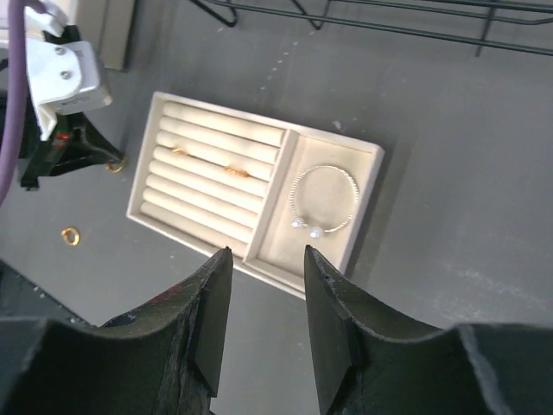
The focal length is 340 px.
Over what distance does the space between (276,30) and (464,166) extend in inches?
7.99

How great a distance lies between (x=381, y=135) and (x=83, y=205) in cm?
36.8

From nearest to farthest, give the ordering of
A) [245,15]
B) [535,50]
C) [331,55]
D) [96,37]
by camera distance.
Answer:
[535,50] → [331,55] → [245,15] → [96,37]

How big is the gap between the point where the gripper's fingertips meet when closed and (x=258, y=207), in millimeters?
159

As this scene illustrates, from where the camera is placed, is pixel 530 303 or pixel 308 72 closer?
pixel 530 303

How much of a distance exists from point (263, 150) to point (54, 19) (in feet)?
0.57

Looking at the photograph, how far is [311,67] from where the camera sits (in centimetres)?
29.8

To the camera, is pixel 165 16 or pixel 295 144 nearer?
pixel 295 144

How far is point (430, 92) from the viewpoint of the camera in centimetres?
25.8

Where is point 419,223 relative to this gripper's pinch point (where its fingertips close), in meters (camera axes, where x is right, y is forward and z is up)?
(0.116, 0.115, 0.010)

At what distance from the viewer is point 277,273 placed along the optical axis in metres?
0.30

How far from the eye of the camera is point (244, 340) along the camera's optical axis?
1.089 feet

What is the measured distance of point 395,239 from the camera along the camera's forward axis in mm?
271

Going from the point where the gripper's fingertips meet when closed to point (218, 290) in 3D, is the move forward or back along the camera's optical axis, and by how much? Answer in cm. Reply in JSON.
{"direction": "back", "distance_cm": 4.2}

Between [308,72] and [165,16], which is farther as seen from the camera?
[165,16]

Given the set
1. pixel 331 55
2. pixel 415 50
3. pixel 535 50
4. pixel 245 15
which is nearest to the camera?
pixel 535 50

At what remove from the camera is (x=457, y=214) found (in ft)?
0.83

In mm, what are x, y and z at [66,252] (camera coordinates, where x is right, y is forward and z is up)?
(-276, 442, -55)

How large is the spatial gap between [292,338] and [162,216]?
0.18m

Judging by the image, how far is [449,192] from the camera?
0.25 m

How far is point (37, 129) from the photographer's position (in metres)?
0.26

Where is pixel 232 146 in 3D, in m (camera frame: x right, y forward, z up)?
(-0.041, 0.316, 0.060)

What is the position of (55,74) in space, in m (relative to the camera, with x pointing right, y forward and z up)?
(-0.151, 0.229, 0.093)

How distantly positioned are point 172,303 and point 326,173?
22.1 centimetres

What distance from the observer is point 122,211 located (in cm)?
39.8

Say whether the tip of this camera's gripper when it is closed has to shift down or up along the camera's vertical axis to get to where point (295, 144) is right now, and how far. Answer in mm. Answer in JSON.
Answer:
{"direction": "up", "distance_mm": 77}

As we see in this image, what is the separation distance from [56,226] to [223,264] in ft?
1.41
